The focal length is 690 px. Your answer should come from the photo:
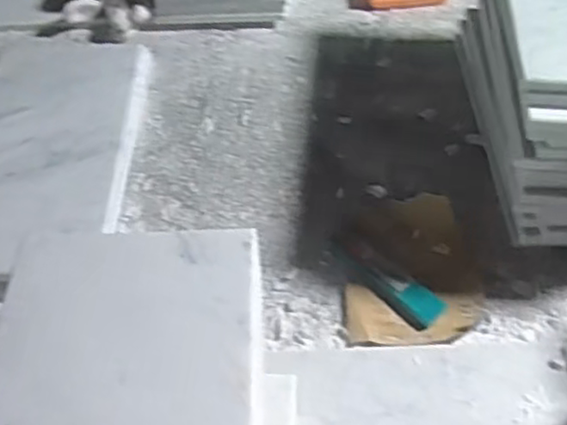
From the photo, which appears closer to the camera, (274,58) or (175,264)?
(175,264)

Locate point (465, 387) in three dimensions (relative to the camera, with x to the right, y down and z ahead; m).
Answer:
(0.132, 0.127, 0.499)

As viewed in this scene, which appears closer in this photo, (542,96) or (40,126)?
(542,96)

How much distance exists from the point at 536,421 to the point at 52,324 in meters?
0.332

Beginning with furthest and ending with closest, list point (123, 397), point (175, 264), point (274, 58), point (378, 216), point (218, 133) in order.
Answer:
point (274, 58) > point (218, 133) > point (378, 216) > point (175, 264) > point (123, 397)

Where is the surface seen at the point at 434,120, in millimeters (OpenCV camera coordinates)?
(154, -94, 702)

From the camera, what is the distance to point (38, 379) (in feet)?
1.269

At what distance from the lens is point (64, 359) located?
395 mm

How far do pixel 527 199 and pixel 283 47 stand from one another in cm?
36.4

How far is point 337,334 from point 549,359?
16.0 cm

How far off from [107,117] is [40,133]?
65 millimetres

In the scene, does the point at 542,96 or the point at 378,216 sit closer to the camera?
the point at 542,96

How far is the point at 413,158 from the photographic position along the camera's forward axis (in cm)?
67.0

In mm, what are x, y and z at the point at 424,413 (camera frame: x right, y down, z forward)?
(100, 142, 485)

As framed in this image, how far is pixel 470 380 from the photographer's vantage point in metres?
0.503

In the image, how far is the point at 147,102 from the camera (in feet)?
2.419

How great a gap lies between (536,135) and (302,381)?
0.242 metres

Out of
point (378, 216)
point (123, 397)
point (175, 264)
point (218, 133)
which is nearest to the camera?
point (123, 397)

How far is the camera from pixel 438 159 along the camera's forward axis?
0.665 metres

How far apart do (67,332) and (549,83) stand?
0.353m

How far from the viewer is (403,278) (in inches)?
22.34

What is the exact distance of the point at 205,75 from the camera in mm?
765

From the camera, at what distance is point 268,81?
757 millimetres
